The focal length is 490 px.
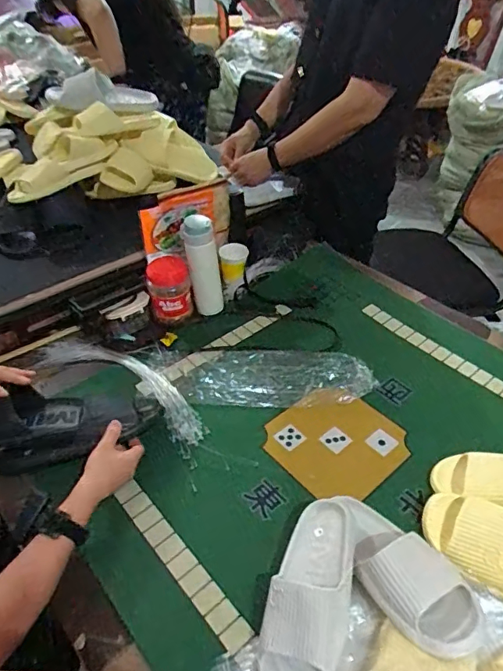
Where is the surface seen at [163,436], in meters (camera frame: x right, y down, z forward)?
(-0.148, 0.171, 0.833)

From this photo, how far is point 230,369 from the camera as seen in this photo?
38.13 inches

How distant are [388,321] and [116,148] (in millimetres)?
737

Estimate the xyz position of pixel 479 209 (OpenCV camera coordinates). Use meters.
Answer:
(0.802, -0.442, 1.738)

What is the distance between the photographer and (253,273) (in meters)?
1.174

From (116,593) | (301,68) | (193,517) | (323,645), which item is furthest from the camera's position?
(301,68)

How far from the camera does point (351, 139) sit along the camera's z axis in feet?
3.698

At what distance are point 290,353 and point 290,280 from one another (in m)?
0.236

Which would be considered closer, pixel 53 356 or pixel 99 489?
pixel 99 489

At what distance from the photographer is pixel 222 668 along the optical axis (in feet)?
1.957

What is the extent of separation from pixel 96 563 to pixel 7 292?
70.7 centimetres

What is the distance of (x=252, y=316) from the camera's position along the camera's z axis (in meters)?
1.101

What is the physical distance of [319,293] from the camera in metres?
1.133

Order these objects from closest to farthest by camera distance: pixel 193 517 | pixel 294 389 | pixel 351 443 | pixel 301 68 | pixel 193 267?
pixel 193 517 → pixel 351 443 → pixel 294 389 → pixel 193 267 → pixel 301 68

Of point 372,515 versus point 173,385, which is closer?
point 372,515

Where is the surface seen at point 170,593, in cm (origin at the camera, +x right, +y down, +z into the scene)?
(-11.0, 35.0, 66.9)

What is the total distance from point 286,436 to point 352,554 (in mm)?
244

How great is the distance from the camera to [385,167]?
1.212m

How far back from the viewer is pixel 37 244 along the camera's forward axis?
3.639 ft

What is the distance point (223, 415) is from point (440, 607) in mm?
452

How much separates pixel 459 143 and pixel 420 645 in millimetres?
2042

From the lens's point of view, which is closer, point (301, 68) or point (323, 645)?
point (323, 645)

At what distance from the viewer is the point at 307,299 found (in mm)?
1128
